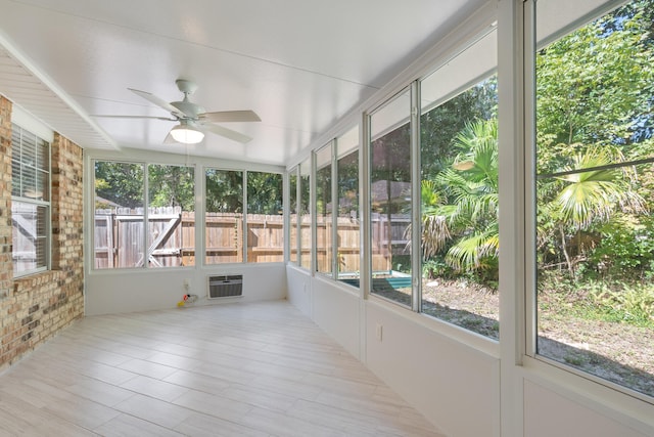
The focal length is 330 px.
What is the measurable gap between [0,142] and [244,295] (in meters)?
3.84

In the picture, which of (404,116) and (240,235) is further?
(240,235)

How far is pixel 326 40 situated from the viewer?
210cm

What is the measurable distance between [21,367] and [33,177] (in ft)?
6.80

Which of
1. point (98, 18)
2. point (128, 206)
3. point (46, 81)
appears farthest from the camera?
point (128, 206)

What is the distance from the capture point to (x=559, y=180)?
1.46 metres

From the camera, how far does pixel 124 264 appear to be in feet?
17.0

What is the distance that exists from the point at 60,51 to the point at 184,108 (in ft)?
2.72

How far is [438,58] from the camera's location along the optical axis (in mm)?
2150

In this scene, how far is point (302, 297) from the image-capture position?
512 cm

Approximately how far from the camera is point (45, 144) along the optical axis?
4.01 metres

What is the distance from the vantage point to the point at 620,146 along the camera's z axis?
4.05ft

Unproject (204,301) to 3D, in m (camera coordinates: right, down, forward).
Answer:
(-2.09, 1.42, 5.57)

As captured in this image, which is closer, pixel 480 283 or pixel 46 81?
pixel 480 283

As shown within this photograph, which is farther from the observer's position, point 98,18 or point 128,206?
point 128,206

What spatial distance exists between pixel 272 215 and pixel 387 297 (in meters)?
3.80

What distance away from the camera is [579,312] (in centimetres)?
140

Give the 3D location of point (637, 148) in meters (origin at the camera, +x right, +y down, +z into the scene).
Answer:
(1.13, -0.25, 1.19)

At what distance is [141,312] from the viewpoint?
506cm

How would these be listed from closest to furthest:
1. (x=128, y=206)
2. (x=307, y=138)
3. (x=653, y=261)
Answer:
(x=653, y=261) < (x=307, y=138) < (x=128, y=206)

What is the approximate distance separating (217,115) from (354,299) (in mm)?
2158

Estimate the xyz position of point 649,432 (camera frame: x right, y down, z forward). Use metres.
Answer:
(1.08, 0.72, 1.09)

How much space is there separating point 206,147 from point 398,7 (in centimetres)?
390
